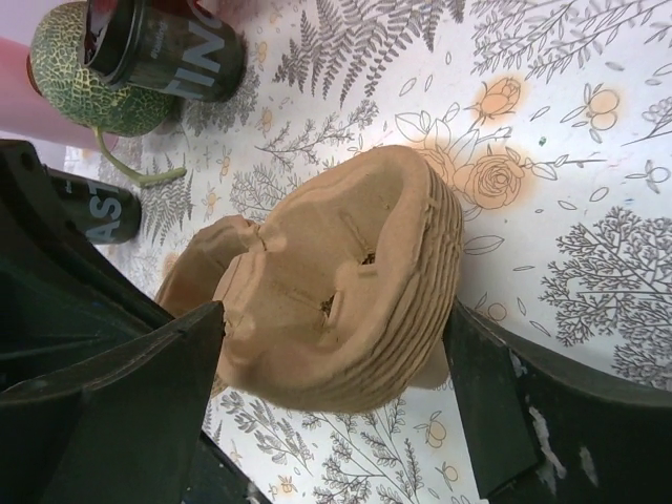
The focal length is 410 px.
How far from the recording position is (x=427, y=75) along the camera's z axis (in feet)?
0.73

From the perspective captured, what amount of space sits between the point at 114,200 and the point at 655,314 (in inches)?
18.59

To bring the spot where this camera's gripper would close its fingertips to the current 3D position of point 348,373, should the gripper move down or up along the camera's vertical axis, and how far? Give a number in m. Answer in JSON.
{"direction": "down", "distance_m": 0.019}

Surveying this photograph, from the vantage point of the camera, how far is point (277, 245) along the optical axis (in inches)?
7.97

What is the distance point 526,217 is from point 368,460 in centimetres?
15.9

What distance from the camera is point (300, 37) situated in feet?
0.97

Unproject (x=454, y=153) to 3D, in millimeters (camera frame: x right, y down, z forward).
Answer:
(60, -52, 209)

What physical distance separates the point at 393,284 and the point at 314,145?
17.4 cm

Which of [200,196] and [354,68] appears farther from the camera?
[200,196]

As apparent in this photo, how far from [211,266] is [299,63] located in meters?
0.16

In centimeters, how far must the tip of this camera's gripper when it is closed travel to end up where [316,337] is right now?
4.7

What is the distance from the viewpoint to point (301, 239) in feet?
0.66

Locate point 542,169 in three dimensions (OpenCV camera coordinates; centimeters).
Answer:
(9.0, -3.8, 18.0)

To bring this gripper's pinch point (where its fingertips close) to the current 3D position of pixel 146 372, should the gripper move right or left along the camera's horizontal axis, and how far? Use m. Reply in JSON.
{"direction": "left", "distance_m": 0.040}

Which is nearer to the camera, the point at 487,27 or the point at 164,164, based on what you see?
the point at 487,27

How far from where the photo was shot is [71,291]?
0.541 feet

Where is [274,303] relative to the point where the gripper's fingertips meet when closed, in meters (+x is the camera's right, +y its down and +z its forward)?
(-0.027, 0.003, 0.043)

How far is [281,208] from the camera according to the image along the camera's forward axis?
20.1cm

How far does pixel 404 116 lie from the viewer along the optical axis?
0.23 meters

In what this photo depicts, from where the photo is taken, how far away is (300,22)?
11.73 inches

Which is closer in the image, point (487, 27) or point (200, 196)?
point (487, 27)

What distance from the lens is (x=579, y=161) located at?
0.558 ft

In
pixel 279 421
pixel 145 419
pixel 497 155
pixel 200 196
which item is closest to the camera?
pixel 145 419

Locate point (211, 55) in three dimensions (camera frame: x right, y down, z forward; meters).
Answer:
(-0.096, -0.154, 0.314)

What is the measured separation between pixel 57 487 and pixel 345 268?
0.15 metres

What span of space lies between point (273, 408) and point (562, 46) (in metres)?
0.27

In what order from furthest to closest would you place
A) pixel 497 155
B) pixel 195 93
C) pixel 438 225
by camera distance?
1. pixel 195 93
2. pixel 497 155
3. pixel 438 225
